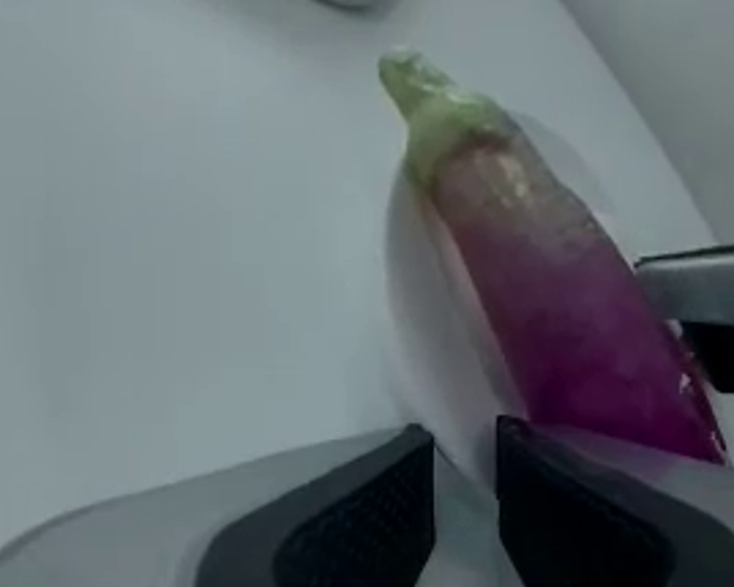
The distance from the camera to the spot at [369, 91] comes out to 0.167 m.
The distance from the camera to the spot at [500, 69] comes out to 0.235 m.
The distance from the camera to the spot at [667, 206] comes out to 0.296 m.
